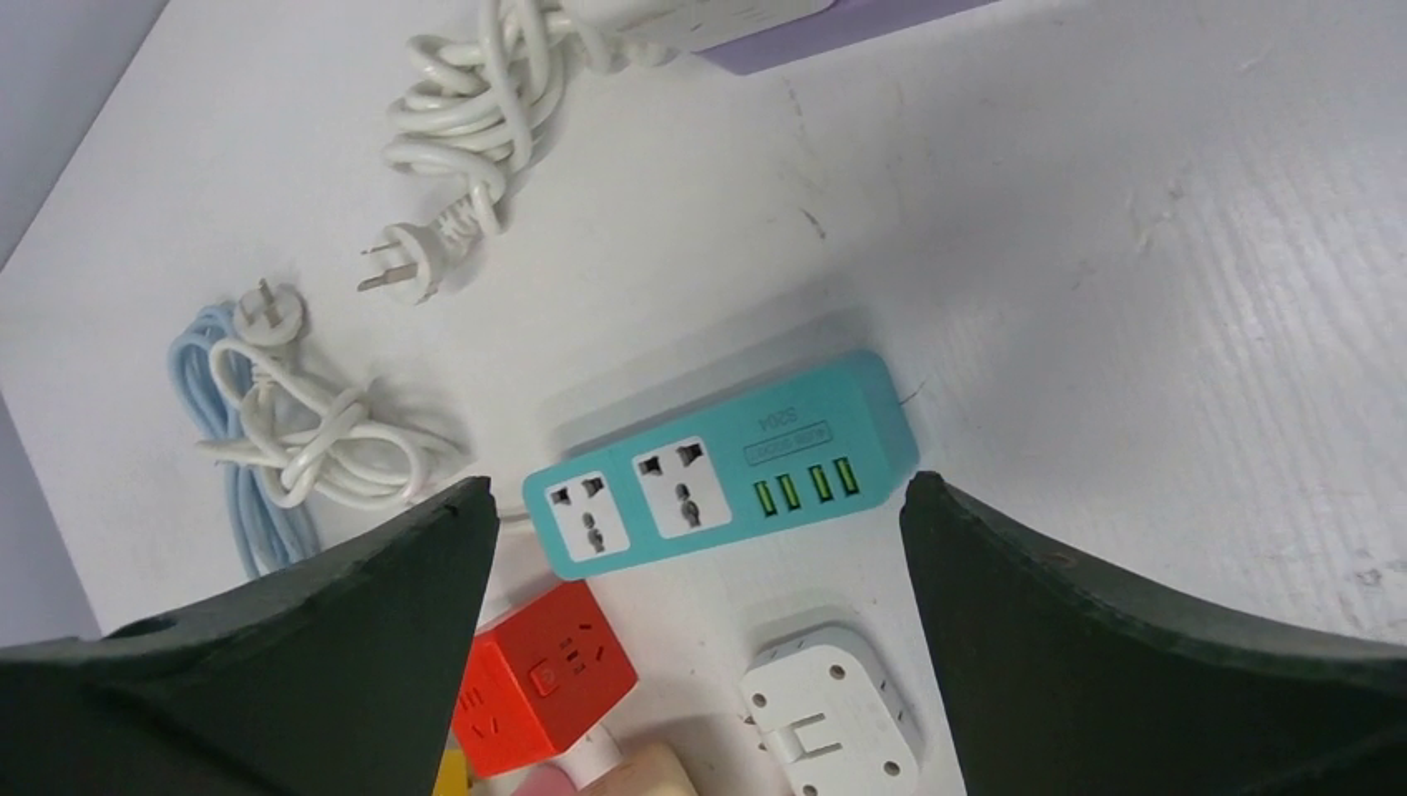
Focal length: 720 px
The teal strip at (732, 481) is at a depth of 25 centimeters.
The teal strip at (732, 481) has a width of 5 centimeters.
